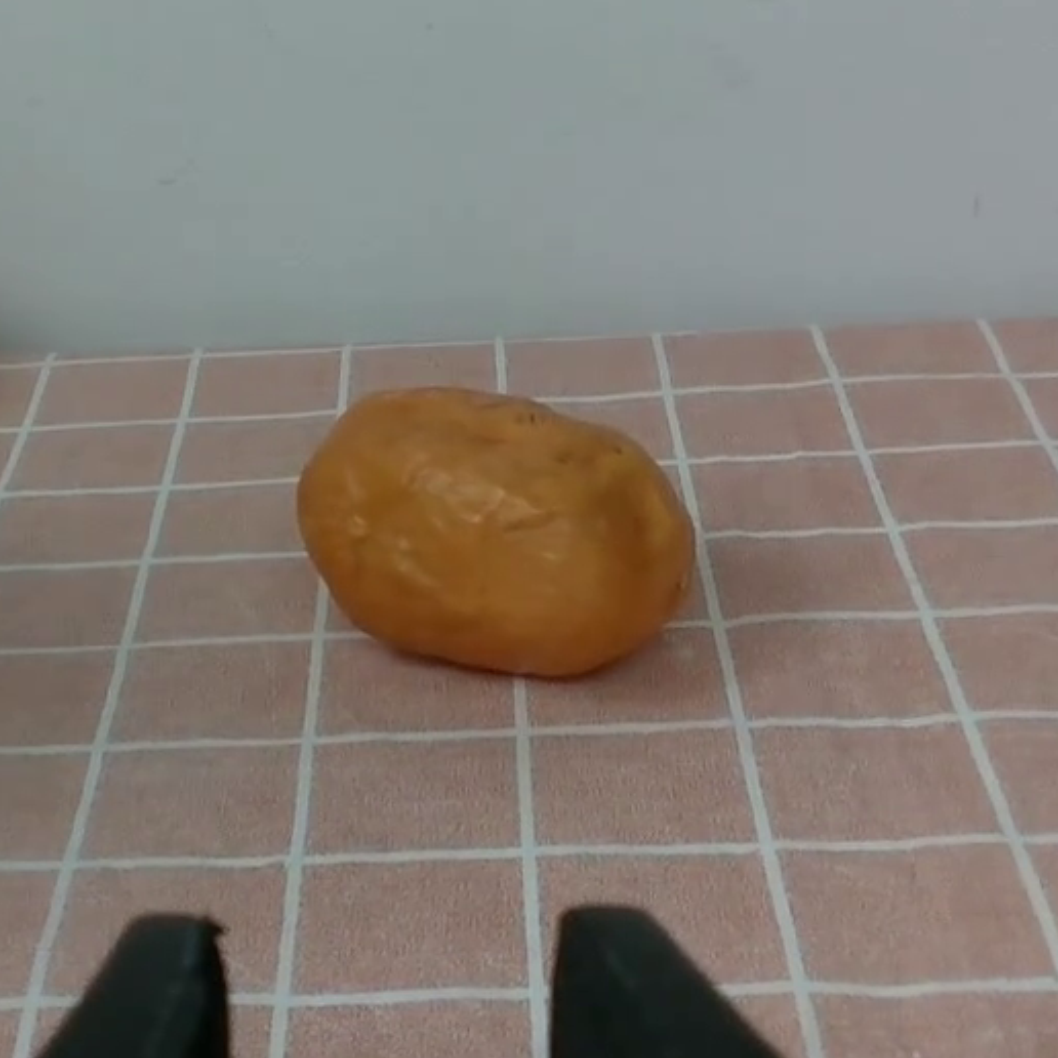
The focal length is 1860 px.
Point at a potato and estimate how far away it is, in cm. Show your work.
Pixel: (495, 525)
Edge pixels: (298, 486), (689, 580)
Size in pixels = √((689 - 298)² + (580 - 486)²) = 402 px
Actual size ≈ 9.0 cm
Depth = focal length · actual size / size in pixels = 1860 · 9.0 / 402 = 41.6 cm
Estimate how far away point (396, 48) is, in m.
0.532
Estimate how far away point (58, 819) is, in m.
0.393
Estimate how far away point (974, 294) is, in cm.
56.5
